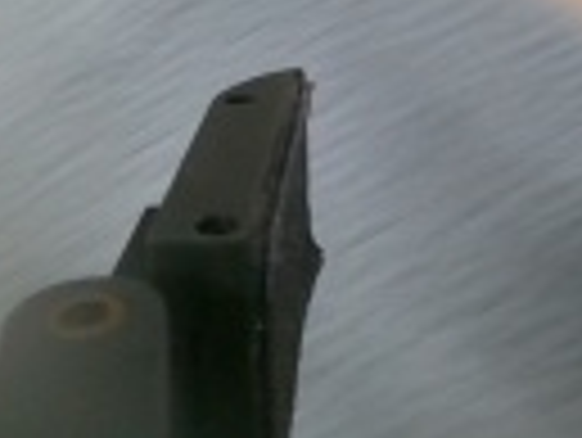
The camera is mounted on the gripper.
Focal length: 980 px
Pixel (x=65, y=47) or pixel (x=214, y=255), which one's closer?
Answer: pixel (x=214, y=255)
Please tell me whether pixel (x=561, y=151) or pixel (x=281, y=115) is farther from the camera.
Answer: pixel (x=561, y=151)
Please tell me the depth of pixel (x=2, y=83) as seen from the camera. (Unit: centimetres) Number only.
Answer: 18.2
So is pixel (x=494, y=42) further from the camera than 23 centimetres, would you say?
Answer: No
